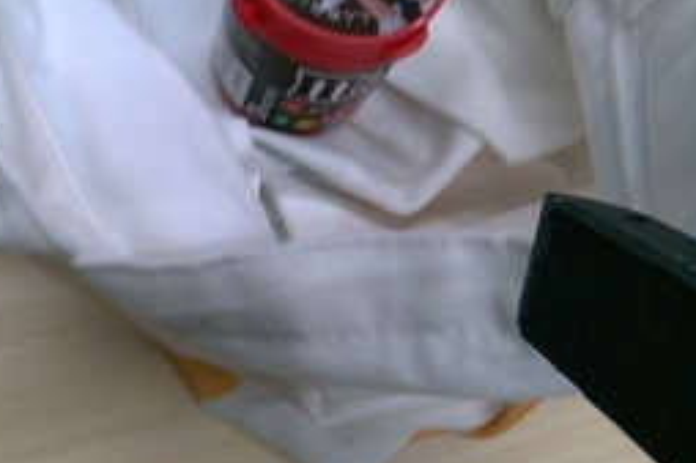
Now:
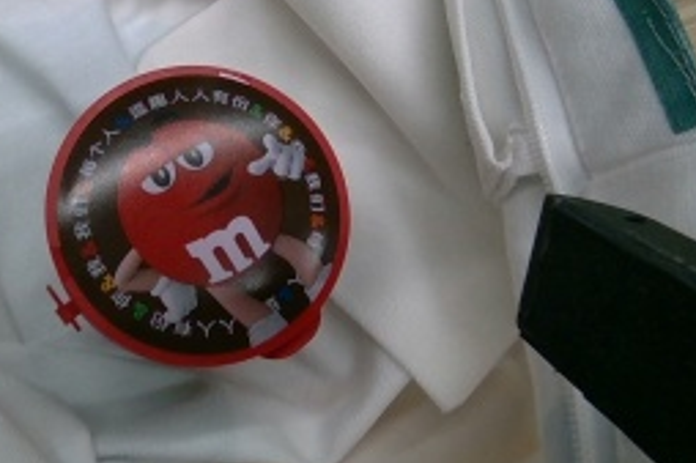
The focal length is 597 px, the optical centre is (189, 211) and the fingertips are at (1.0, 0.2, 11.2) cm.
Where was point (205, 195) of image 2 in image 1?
out of view
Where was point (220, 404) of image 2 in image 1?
[336, 138]
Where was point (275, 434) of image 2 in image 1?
[374, 173]
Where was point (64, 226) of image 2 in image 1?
out of view
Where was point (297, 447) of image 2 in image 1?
[389, 189]
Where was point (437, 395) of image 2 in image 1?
[505, 151]
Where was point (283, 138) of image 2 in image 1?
out of view
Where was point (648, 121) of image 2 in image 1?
out of view
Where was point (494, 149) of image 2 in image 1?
out of view
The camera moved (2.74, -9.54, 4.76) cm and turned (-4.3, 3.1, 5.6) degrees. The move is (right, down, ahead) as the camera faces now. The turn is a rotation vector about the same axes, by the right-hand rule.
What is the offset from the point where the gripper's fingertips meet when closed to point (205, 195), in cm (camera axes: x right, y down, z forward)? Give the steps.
In image 1: out of view, so can't triangulate
Depth ≈ 12.2 cm
Right of the camera = (x − centre x) × depth ÷ focal length = (205 − 189) × 12.2 ÷ 597 = 0.3 cm
Down from the camera = (y − centre y) × depth ÷ focal length = (195 − 211) × 12.2 ÷ 597 = -0.3 cm
Offset = (right, down, depth) − fingertips = (0.3, -0.3, 12.2) − (1.0, 0.2, 11.2) = (-0.7, -0.5, 1.0) cm
If I closed now, would that point be between the fingertips? maybe
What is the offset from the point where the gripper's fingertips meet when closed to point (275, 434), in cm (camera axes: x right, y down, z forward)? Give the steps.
In image 1: (374, 173)
Lens distortion: small
Without the rotation = (374, 173) rotated by (4.3, -3.1, -5.6) degrees = (334, 112)
Shift in y = 112 − 434 = -322 px
Pixels from centre = 112 − 211 = -99 px
Depth = (focal length × move down − pixels from centre × move ahead) ÷ shift = (597 × (-9.54) − (-99) × 4.76) ÷ (-322) = (-5695.38 − (-471.24)) ÷ (-322) = -5224.14 ÷ (-322) = 16.2 cm
Right of the camera = (x − centre x) × depth ÷ focal length = (275 − 189) × 16.2 ÷ 597 = 2.3 cm
Down from the camera = (y − centre y) × depth ÷ focal length = (434 − 211) × 16.2 ÷ 597 = 6.1 cm
Offset = (right, down, depth) − fingertips = (2.3, 6.1, 16.2) − (1.0, 0.2, 11.2) = (1.3, 5.9, 5.0) cm
If I closed now, would that point be between the fingertips? no
